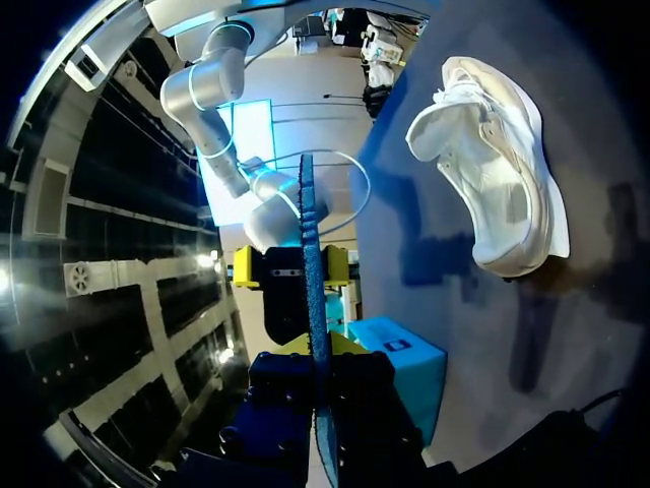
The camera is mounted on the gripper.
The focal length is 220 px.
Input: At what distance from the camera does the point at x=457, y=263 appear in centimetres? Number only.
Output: 32.5
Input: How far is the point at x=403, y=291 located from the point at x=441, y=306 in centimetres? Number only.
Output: 17.9
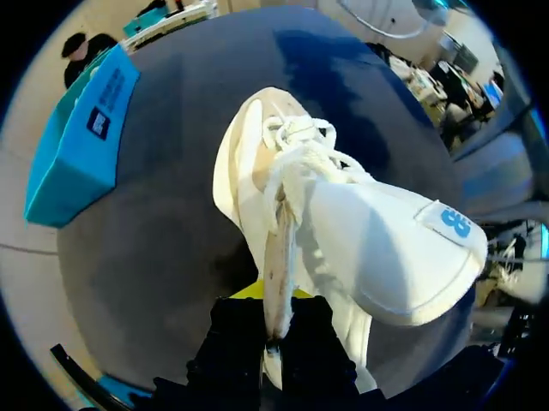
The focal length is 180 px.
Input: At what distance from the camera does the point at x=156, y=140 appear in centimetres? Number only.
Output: 24.0
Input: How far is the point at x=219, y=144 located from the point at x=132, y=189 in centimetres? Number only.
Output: 16.0
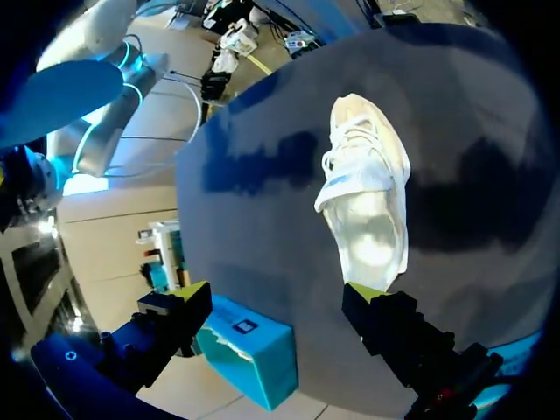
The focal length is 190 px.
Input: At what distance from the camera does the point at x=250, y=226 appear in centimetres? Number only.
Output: 46.6
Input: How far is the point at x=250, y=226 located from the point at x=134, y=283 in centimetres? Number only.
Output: 222.4
